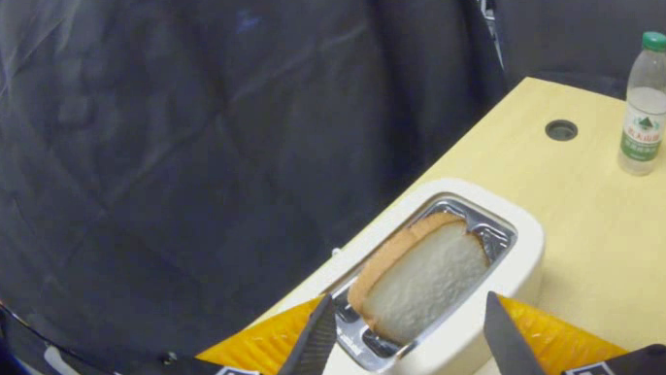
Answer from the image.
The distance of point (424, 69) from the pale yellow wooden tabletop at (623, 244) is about 512mm.
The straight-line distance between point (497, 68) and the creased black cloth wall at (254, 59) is 523mm.
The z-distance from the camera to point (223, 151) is 523mm.
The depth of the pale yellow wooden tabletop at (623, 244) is 246mm.
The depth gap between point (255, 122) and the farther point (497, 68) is 82mm.
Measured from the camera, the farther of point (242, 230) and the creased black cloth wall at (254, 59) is point (242, 230).
